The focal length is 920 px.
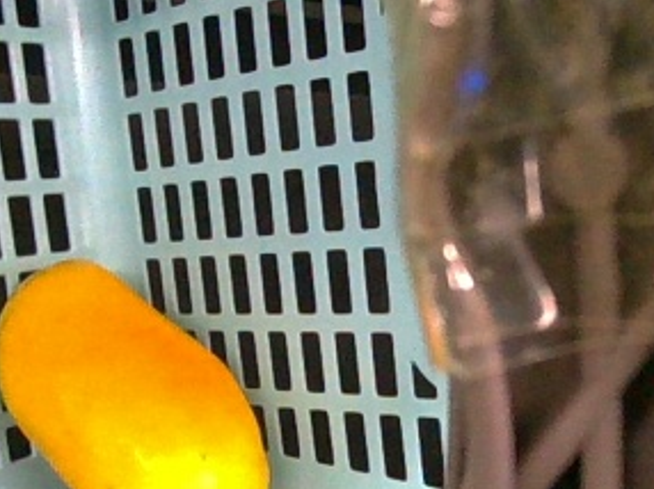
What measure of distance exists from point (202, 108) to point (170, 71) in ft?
0.060

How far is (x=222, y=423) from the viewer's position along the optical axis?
303 millimetres

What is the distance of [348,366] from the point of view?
29.3 centimetres

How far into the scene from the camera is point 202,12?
310mm

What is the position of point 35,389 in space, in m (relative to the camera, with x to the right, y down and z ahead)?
(-0.094, 0.048, 0.301)

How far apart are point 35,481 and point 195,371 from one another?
7.4 cm

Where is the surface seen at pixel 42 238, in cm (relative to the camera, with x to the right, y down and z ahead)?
(-10.1, -0.1, 33.5)

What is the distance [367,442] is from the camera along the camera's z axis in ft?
0.949

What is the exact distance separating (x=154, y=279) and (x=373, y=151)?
0.407 ft

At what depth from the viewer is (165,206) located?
337mm

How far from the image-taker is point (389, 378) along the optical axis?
0.942ft

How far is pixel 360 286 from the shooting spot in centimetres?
28.5

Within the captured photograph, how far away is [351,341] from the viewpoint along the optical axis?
0.294 m

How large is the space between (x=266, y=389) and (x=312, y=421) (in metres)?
0.021

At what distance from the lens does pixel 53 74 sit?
0.336 meters

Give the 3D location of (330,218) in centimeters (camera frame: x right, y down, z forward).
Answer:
(0.2, -0.8, 29.5)

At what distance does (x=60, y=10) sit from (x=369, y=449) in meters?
0.188
